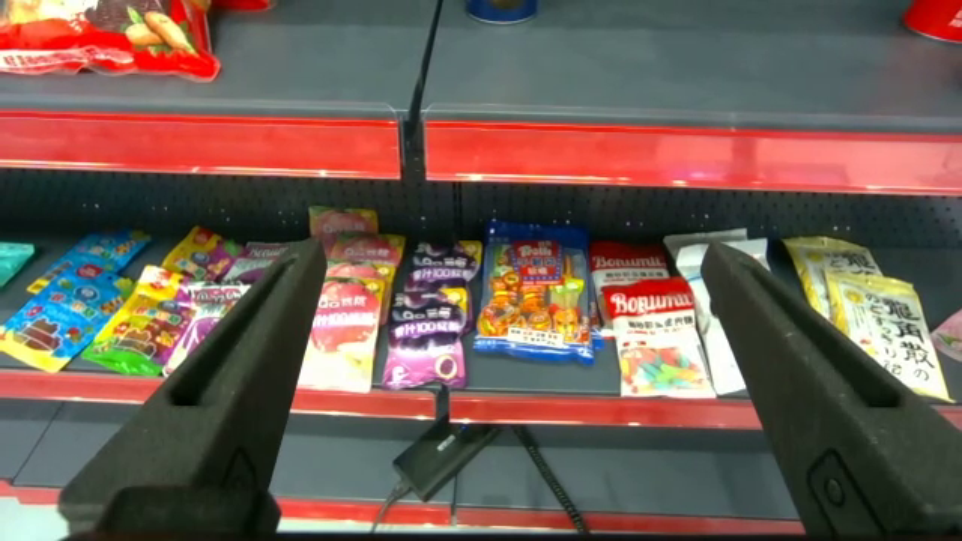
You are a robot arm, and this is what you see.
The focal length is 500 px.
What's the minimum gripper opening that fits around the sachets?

That'd be about 15.6 cm.

